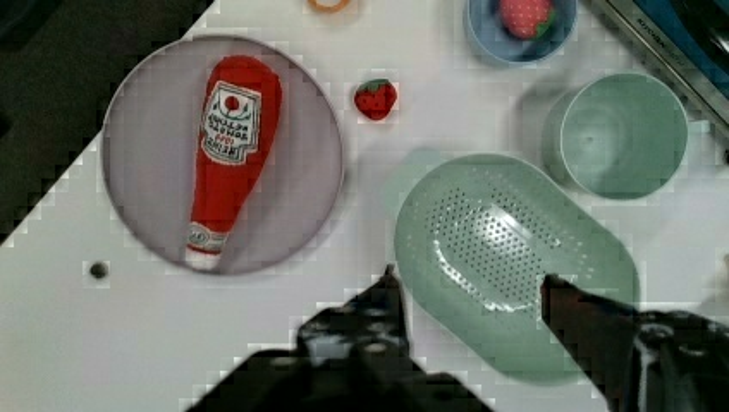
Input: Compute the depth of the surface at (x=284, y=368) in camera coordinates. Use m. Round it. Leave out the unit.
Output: 0.10
